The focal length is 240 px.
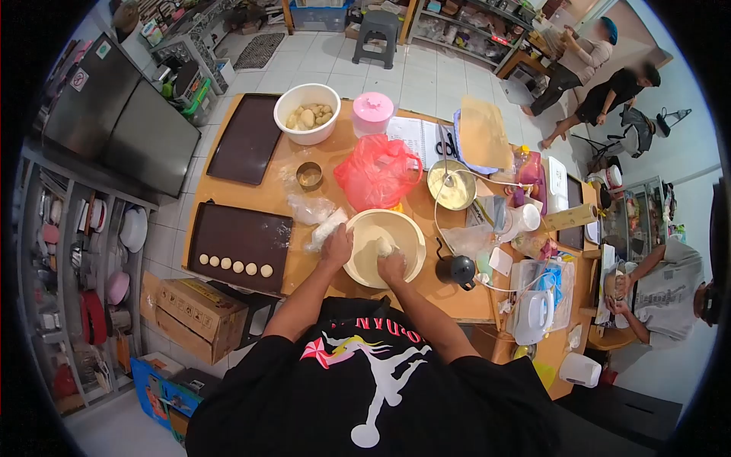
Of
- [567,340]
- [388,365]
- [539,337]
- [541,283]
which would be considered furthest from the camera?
[567,340]

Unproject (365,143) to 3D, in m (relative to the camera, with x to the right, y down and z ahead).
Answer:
(-0.015, -0.274, 0.644)

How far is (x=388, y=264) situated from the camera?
0.617 meters

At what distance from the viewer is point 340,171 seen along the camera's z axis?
727 millimetres

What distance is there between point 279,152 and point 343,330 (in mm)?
631

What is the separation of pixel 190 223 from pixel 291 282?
0.431m

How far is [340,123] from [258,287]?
602 millimetres

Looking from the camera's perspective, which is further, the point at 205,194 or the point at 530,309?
the point at 205,194

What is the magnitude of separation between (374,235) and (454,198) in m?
0.294

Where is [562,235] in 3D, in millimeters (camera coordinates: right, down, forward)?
(912, -10, 837)

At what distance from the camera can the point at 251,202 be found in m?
0.695

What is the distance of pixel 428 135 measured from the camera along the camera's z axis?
0.777 meters

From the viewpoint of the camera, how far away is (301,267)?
2.247 ft

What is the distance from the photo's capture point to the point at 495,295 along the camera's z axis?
2.353ft

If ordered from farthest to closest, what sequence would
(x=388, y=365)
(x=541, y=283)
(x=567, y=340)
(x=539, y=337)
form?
(x=567, y=340) → (x=541, y=283) → (x=539, y=337) → (x=388, y=365)

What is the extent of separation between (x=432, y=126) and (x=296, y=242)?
0.634 metres

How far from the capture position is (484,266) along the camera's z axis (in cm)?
72.7

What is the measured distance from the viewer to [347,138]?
2.424 ft

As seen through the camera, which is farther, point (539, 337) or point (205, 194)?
point (205, 194)

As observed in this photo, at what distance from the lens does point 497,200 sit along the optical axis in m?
0.623

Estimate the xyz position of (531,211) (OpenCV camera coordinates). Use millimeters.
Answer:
(533, -84, 644)

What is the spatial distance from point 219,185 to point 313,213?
14.96 inches
